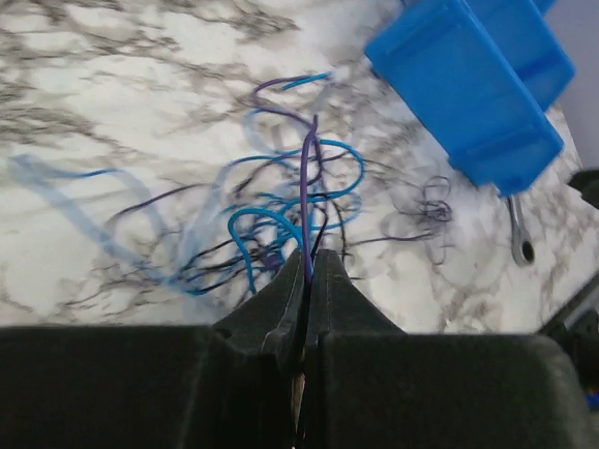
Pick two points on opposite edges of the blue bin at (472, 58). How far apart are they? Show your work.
Real span ≈ 17.5 cm
Edges: (425, 125), (547, 25)
Span in the image = √((547 - 425)² + (125 - 25)²) = 158 px
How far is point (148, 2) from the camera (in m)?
0.283
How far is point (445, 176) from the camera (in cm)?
44.9
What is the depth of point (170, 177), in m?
0.262
